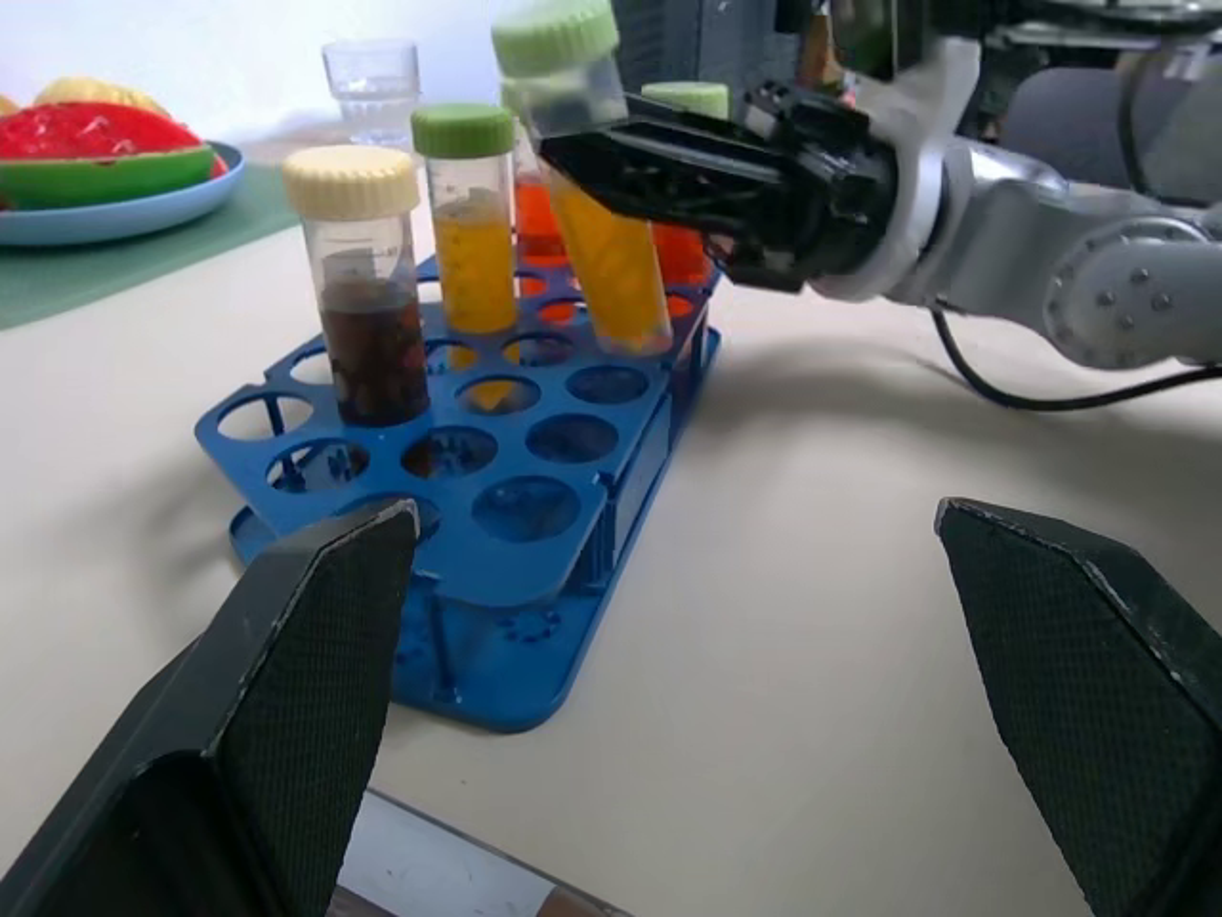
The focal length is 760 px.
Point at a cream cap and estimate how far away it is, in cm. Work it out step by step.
Location: (333, 182)
Opposite edges: (285, 186), (415, 179)
Apparent span = sqrt((415 - 285)**2 + (186 - 179)**2) = 130 px
True span ~ 3.2 cm
Distance from the camera = focal length * true span / apparent span = 760 * 3.2 / 130 = 18.7 cm
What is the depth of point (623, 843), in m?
0.166
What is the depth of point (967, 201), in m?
0.259
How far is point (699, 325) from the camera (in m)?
0.312
